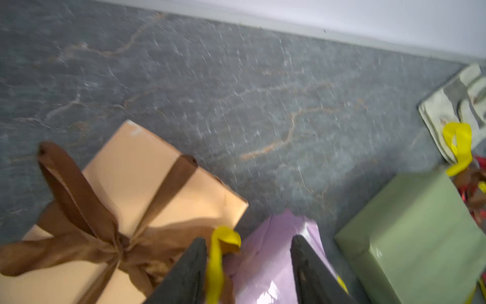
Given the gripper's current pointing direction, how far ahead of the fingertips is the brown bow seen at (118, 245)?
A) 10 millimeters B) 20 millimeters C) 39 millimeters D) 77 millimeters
B) 20 millimeters
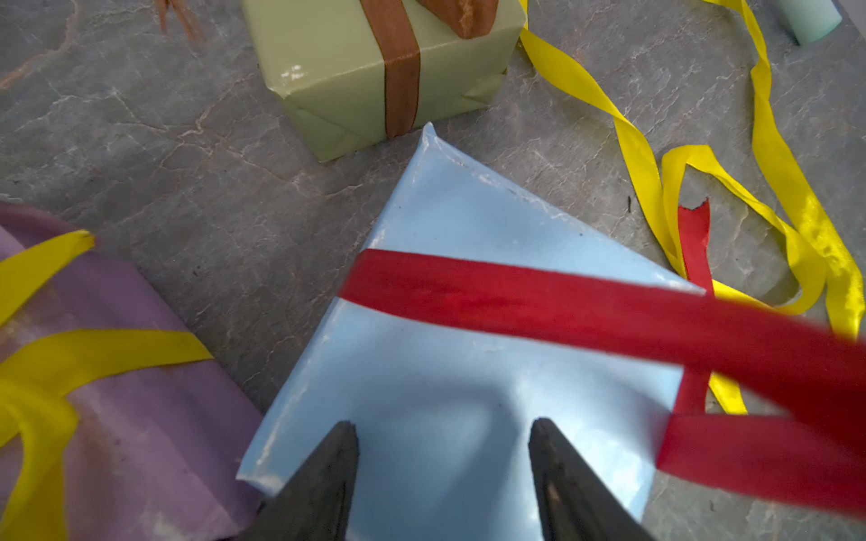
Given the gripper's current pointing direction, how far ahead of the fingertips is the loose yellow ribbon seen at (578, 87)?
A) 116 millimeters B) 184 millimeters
B) 184 millimeters
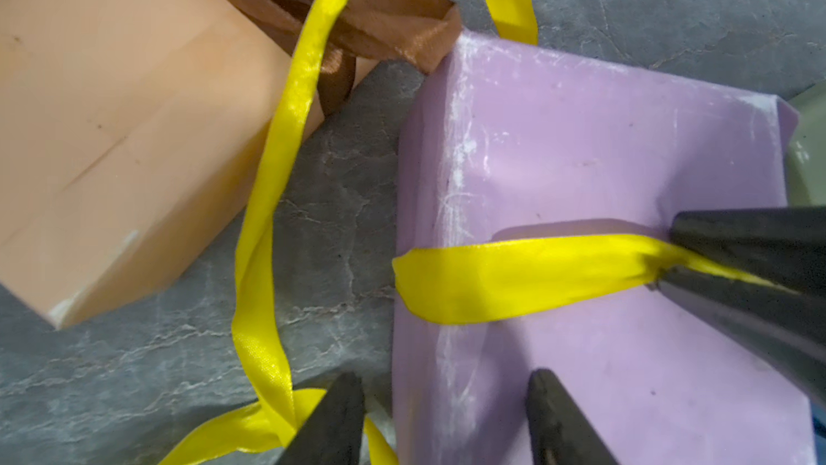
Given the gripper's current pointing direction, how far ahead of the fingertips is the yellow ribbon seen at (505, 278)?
9 millimeters
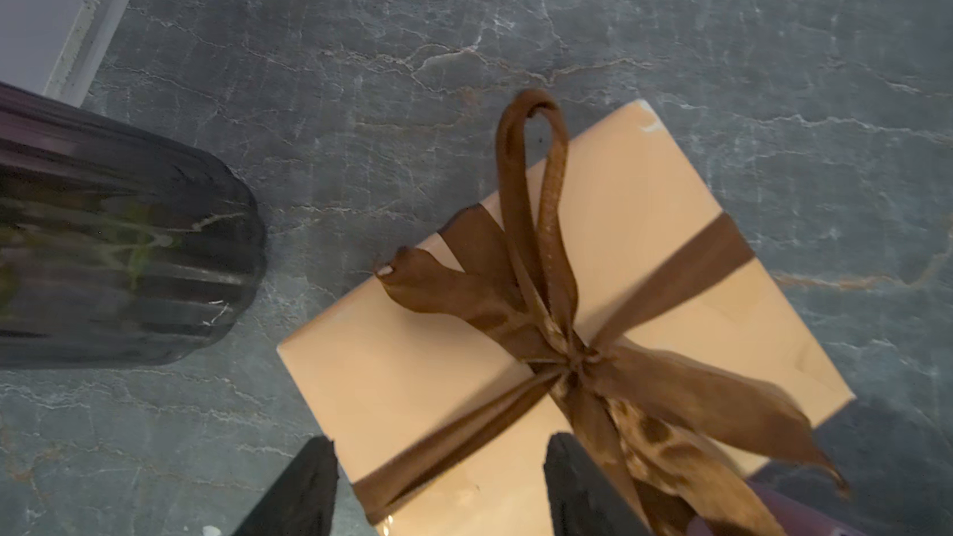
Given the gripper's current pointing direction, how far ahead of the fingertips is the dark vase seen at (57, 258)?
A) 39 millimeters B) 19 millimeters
A) 39 millimeters
